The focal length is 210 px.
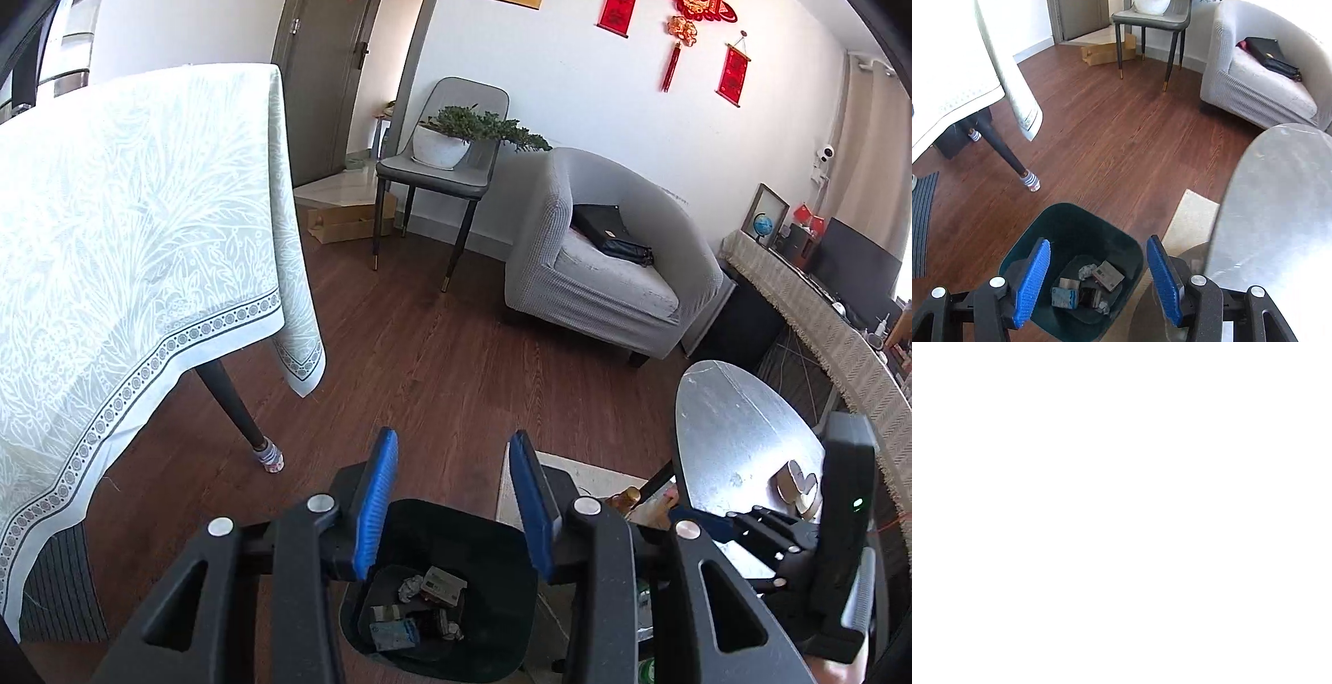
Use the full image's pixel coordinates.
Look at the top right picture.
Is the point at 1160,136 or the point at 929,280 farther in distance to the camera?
the point at 1160,136

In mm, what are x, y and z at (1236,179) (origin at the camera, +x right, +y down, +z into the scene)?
(90, 5, 149)

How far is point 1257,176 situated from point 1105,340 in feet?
1.84

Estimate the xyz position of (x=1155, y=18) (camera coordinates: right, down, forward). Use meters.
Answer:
(0.207, -0.822, 0.921)

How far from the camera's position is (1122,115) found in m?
1.03

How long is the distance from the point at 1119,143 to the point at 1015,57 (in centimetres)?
144.9

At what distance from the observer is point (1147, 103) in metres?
1.10

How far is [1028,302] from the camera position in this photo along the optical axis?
69 millimetres

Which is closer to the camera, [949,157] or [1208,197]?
[1208,197]

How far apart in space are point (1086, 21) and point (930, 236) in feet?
8.03

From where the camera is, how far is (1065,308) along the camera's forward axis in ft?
1.61

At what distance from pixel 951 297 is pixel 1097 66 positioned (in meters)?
1.59

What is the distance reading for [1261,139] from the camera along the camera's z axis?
0.18 meters

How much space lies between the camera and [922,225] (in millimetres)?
604

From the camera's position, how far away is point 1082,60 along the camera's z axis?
150.2cm

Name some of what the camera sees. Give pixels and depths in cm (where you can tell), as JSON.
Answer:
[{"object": "beige rug", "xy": [1196, 214], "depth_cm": 70.0}, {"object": "dark green trash bin", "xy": [1064, 228], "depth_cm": 46.3}, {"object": "round silver table", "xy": [1299, 214]}]

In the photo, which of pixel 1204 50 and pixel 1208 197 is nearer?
pixel 1208 197

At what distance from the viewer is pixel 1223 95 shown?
86.8 centimetres
